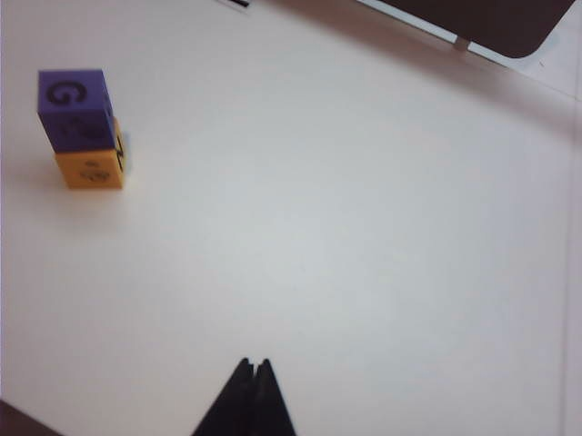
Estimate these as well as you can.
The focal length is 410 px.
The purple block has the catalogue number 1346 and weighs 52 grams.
(1) Tell me the distance between the purple block @ (x=75, y=108) and the yellow block @ (x=89, y=166). (Unit: millimeters)
Solution: 65
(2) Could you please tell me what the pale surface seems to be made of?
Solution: It seems to be made of a smooth, hard material, perhaps laminate or painted board.
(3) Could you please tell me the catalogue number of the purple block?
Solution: The purple block's catalogue number is 1346.
(4) In this picture, how far from the camera is the surface at (x=255, y=391) (millimeters)?
Solution: 101
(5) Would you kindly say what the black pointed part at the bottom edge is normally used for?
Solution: It looks like the tip of a gripper, which is normally used for grasping and picking things up.
(6) the purple block @ (x=75, y=108) vs the surface at (x=529, y=121), which is further away
Solution: surface at (x=529, y=121)
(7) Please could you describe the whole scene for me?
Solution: A purple block sits on top of an orange block at the left of a mostly empty white surface. A dark, rounded-cornered object is partly visible at the top right, and a small black item is cut off by the top edge. The black tip of what appears to be a gripper points in from the bottom.
(8) Give me the depth of the yellow block @ (x=89, y=166). (Unit: millimeters)
Solution: 390
